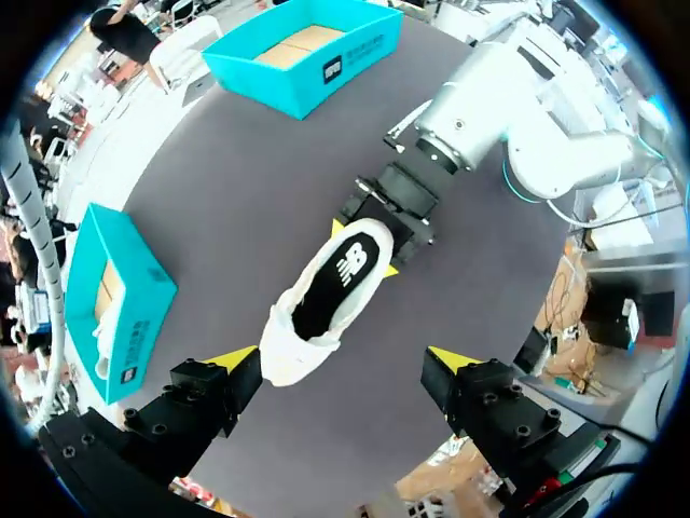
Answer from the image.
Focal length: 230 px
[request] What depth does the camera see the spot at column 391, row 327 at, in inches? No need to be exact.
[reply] About 14 in
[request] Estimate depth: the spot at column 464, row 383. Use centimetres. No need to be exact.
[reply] About 7 cm
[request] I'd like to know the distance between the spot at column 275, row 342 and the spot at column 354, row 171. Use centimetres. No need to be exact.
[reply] About 30 cm
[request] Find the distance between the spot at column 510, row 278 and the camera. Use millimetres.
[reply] About 361 mm
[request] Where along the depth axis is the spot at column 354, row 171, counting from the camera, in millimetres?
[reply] About 377 mm
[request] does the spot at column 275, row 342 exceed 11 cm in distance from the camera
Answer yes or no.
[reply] Yes
